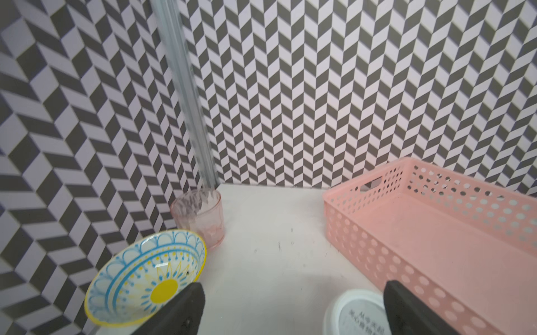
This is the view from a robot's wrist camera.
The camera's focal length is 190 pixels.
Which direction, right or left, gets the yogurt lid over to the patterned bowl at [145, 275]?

left

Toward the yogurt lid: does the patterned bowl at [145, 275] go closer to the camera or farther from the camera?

closer

